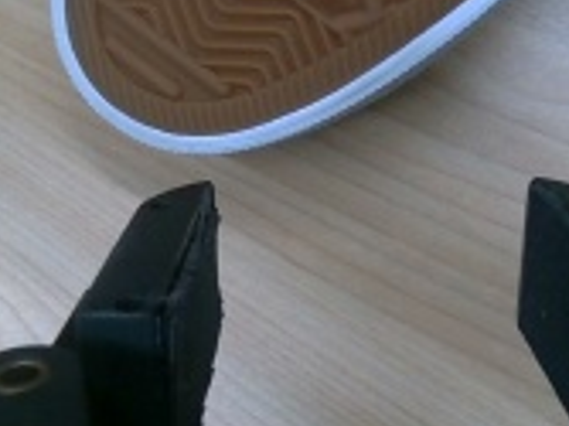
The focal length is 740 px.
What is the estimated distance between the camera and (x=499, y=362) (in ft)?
0.602

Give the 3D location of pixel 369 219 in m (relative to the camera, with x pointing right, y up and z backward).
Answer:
(0.022, -0.002, -0.189)

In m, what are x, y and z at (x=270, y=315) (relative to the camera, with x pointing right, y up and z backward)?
(-0.003, -0.026, -0.190)

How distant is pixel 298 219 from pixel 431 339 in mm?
45

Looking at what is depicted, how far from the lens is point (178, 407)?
7.6 cm

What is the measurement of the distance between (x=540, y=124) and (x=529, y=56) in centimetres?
1.8

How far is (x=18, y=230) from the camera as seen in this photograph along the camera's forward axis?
19.8cm

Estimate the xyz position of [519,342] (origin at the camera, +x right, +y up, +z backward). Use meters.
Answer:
(0.058, -0.032, -0.183)

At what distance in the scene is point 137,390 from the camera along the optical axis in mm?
75

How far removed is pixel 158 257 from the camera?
0.279 ft

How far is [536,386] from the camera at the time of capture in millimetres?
182

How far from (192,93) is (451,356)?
0.090 m

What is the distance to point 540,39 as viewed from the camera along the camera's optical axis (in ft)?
0.620

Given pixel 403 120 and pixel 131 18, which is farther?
pixel 403 120

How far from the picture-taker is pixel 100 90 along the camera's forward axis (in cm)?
17.0

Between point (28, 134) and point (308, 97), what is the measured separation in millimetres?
86

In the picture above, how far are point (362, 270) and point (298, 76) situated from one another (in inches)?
2.25

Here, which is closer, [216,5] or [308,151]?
[216,5]

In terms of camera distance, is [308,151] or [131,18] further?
[308,151]

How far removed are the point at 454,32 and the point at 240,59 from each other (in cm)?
4.5

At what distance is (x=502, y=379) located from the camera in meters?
0.183
